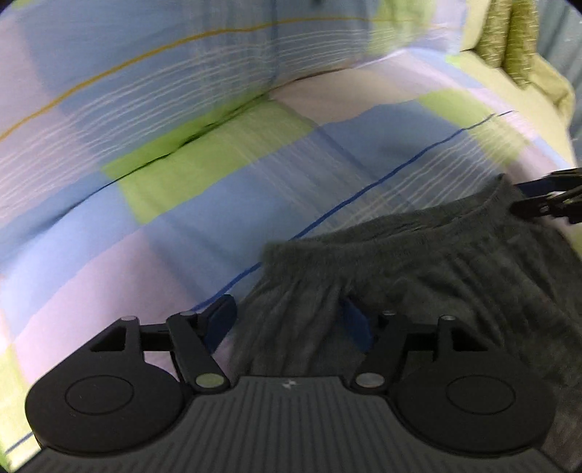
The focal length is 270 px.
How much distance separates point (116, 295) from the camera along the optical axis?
6.18 inches

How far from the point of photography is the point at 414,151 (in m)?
0.25

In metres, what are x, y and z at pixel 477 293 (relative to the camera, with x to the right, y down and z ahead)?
(0.130, 0.036, 0.156)

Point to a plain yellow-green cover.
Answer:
[538, 109]

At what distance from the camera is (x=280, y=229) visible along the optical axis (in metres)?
0.19

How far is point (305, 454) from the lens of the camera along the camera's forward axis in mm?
39

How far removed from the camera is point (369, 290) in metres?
0.16

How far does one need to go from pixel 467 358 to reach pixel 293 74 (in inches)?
10.94

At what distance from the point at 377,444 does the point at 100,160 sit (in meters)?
0.21

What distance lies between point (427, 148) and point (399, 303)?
182 millimetres

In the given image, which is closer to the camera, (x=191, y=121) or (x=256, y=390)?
(x=256, y=390)

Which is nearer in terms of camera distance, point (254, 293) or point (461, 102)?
point (254, 293)

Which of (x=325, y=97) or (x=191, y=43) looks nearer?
(x=191, y=43)

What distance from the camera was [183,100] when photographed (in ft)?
0.57

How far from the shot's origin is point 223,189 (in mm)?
205

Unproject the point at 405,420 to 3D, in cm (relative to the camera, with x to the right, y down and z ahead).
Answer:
(2.5, 3.8, 4.5)

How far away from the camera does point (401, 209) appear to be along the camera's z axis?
0.690 ft

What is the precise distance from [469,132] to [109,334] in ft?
1.30
